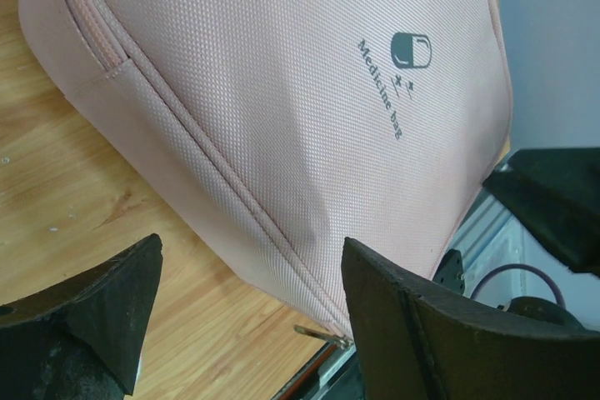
1. Need the left-right offset of the small dark logo at (412, 53) wrt the fingertips. Use mm.
That's 80 millimeters right.
2. Give the horizontal offset in the image from the fingertips to the zip at (95, 31). Use mm.
Roughly 47 millimeters left for the zip at (95, 31).
3. Moving forward 13 millimeters along where it's aimed, does the hand stay short of the zip at (95, 31)? Return a boolean.
True
4. Forward gap along the gripper's axis between gripper tips and the small dark logo at (412, 53)? Use mm.
Around 90 millimeters forward.
